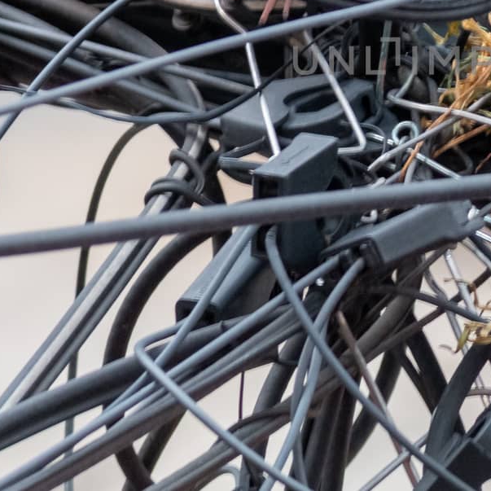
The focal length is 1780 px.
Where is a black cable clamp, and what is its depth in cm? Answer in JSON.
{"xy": [291, 234], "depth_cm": 74.0}
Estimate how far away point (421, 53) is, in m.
0.872
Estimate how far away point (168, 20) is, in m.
0.940
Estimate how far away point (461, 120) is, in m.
0.846
